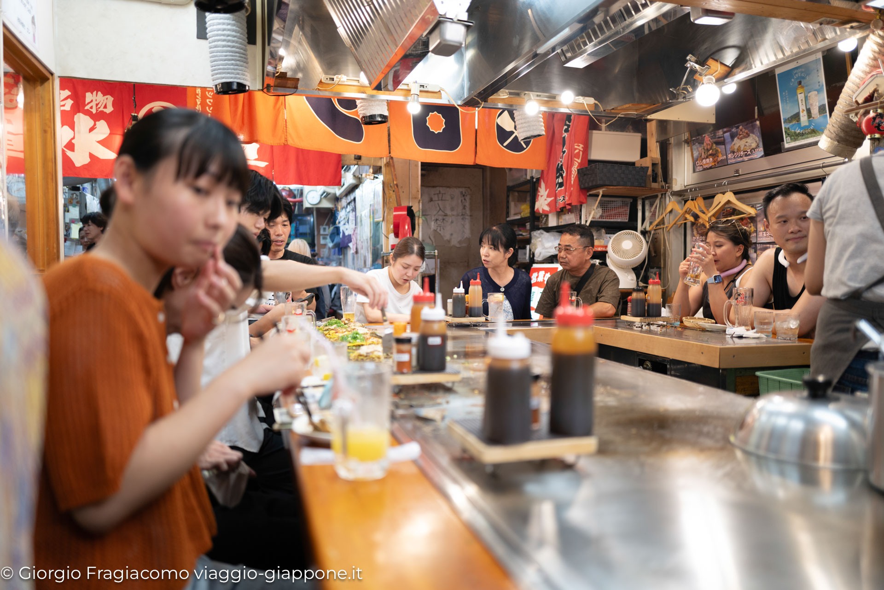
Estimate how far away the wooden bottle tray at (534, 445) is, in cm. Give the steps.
Edge pixels: (452, 430), (598, 445)
Physical span ≈ 27.6 cm
Apparent span = √((598 − 452)² + (445 − 430)²) = 147 px
Focal length ≈ 560 px
Distance = focal length × physical span / apparent span = 560 × 27.6 / 147 = 105.1 cm
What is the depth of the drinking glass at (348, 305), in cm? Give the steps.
Edge pixels: (347, 286), (348, 321)
Physical span ≈ 27.4 cm
Apparent span = √((348 − 347)² + (321 − 286)²) = 35 px
Distance = focal length × physical span / apparent span = 560 × 27.4 / 35 = 438.4 cm
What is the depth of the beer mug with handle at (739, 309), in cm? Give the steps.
Edge pixels: (737, 287), (737, 327)
Physical span ≈ 25.0 cm
Apparent span = 327 − 287 = 40 px
Distance = focal length × physical span / apparent span = 560 × 25.0 / 40 = 350.0 cm
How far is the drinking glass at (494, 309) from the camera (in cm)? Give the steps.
Edge pixels: (495, 292), (495, 321)
Physical span ≈ 22.3 cm
Apparent span = 321 − 292 = 29 px
Distance = focal length × physical span / apparent span = 560 × 22.3 / 29 = 430.6 cm
